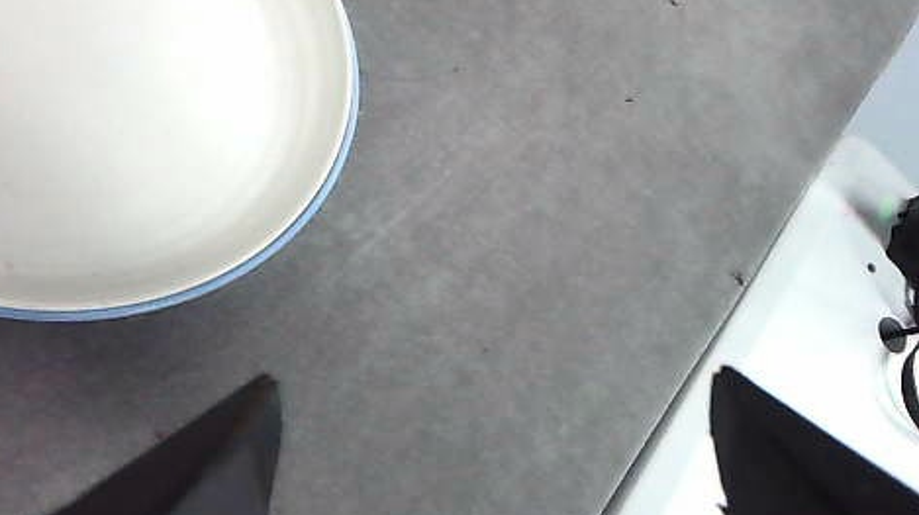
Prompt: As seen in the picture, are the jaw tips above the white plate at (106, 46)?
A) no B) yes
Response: A) no

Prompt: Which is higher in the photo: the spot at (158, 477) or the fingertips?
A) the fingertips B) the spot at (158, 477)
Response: A) the fingertips

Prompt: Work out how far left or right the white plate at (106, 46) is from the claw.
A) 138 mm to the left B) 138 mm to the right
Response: A) 138 mm to the left

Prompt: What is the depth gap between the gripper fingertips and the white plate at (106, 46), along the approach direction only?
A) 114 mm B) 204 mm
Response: B) 204 mm

